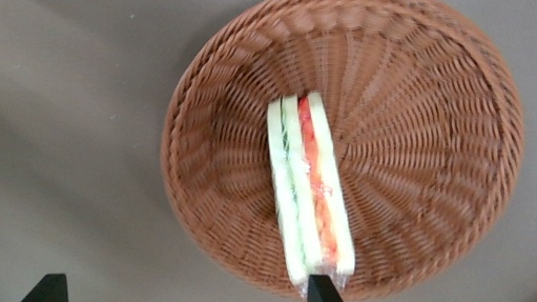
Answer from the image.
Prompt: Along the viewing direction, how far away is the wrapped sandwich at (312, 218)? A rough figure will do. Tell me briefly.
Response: Roughly 31 cm.

